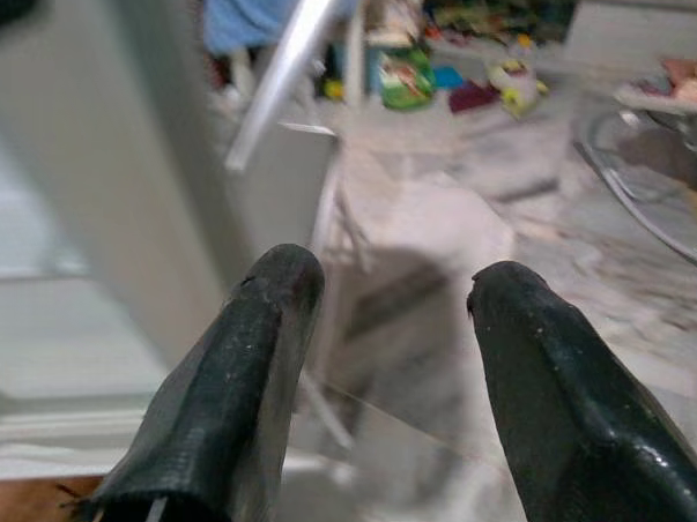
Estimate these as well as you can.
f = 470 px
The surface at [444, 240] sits 1.07 meters from the camera.
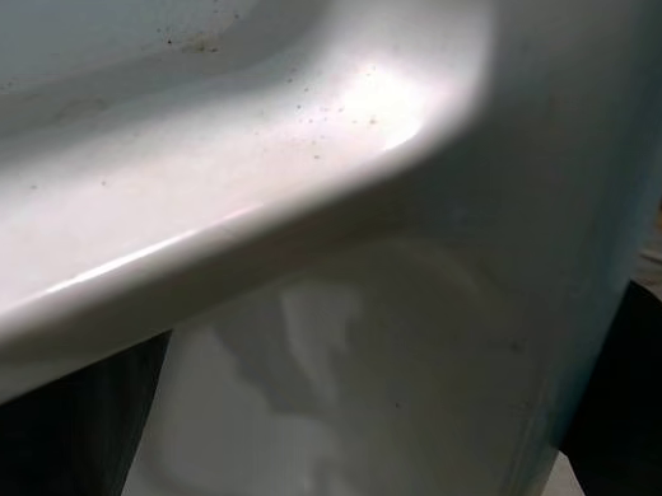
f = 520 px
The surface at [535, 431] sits 0.08 meters from the camera.
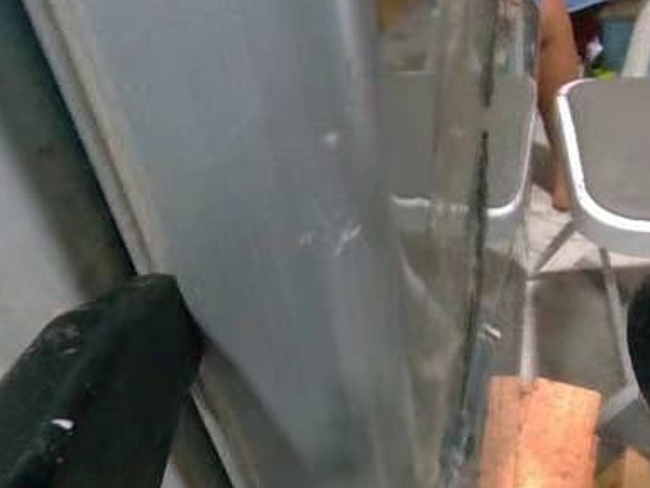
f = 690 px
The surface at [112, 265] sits 0.10 meters from the camera.
